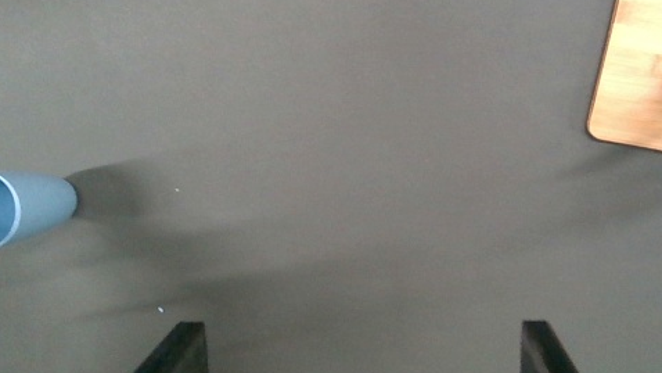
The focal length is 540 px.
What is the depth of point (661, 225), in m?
0.580
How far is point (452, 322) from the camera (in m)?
0.622
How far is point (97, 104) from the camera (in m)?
0.617
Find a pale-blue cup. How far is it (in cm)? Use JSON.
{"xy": [22, 204], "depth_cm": 52.6}
